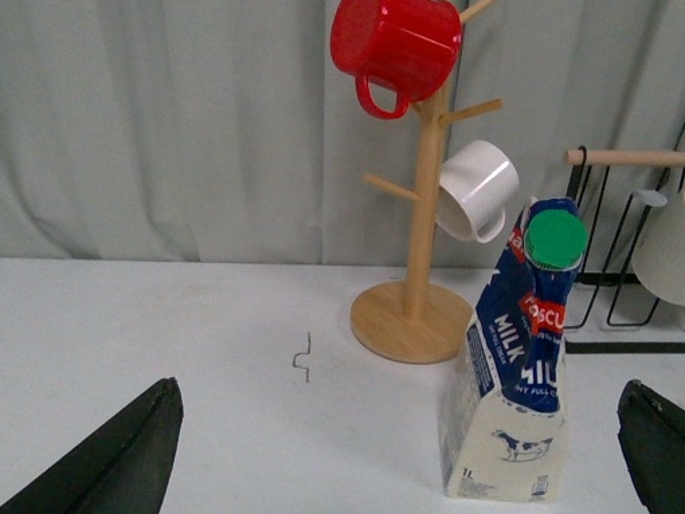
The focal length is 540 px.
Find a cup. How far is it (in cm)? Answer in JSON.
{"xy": [392, 35], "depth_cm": 35.0}
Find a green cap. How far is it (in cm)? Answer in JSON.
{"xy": [554, 242], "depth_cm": 27.6}
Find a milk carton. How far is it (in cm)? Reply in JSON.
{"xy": [504, 431], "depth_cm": 31.6}
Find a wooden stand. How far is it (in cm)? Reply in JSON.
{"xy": [411, 320], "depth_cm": 52.6}
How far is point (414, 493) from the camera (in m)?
0.377
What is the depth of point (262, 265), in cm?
64.0
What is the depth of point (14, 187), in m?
0.576
